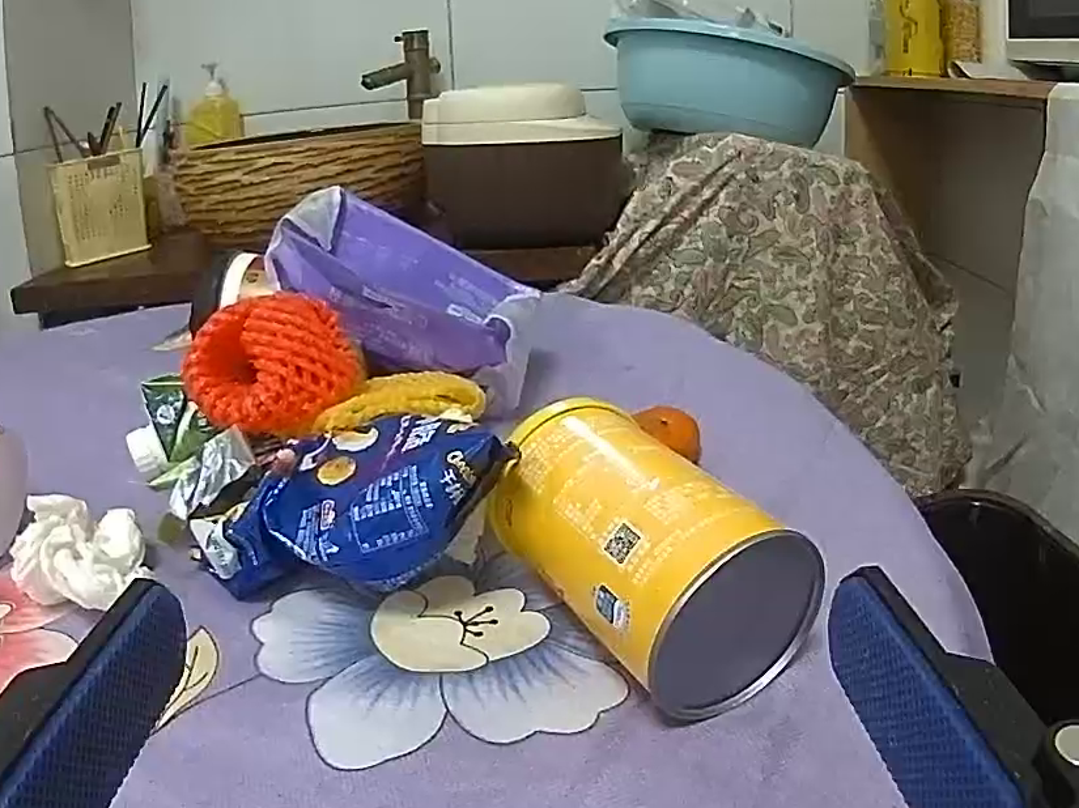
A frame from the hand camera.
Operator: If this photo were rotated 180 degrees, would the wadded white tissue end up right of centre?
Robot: yes
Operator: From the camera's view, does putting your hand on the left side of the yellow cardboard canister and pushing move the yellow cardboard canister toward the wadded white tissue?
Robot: no
